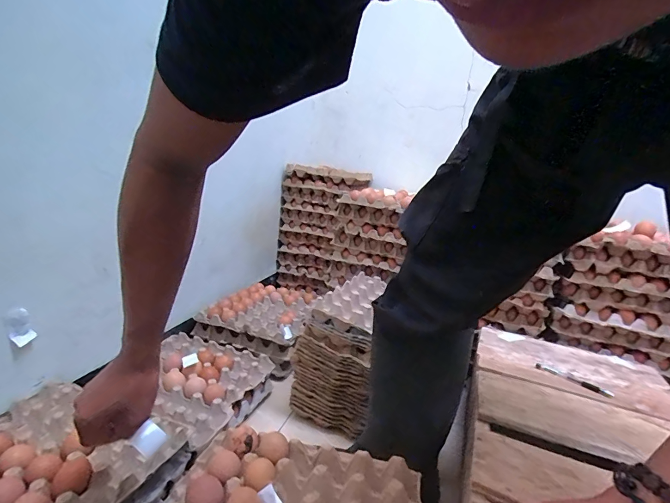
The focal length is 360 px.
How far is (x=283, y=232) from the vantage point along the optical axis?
1.485m

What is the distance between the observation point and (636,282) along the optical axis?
866 mm

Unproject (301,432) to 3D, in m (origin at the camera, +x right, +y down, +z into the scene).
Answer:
(-0.075, 0.407, 0.807)

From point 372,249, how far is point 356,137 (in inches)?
29.38

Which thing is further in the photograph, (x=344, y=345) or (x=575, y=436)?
(x=344, y=345)

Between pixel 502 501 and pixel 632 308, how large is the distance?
0.720 metres

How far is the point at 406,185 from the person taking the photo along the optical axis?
154.5 centimetres

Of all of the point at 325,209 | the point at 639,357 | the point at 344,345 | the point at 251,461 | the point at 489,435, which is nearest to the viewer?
the point at 251,461

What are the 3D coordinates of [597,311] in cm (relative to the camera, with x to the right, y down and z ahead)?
(66.1, 15.2, 90.2)

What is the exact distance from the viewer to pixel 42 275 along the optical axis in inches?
24.91

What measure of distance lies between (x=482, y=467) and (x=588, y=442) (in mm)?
211

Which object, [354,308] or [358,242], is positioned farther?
[358,242]

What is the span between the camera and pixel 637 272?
34.17 inches

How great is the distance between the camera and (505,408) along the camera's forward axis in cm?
61.9

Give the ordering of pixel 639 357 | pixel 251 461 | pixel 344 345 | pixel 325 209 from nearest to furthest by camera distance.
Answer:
pixel 251 461
pixel 344 345
pixel 639 357
pixel 325 209

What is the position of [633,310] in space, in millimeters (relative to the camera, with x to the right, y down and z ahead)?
(737, 146, 885)

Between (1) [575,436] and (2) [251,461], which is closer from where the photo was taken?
(2) [251,461]

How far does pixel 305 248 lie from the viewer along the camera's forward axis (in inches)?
58.22

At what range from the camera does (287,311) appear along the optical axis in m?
1.060

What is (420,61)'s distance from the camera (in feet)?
4.822

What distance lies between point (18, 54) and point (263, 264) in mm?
1144

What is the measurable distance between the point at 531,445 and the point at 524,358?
296 mm

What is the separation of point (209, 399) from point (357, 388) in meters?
0.304
